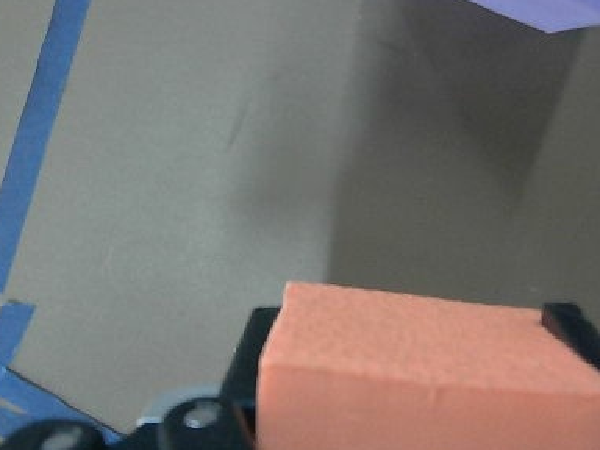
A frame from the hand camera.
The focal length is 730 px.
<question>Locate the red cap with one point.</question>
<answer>no red cap visible</answer>
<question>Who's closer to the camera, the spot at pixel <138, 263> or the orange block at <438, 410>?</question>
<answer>the orange block at <438, 410></answer>
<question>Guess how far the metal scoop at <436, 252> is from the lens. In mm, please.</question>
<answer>metal scoop not visible</answer>
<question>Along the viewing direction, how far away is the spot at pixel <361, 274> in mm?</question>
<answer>241 mm</answer>
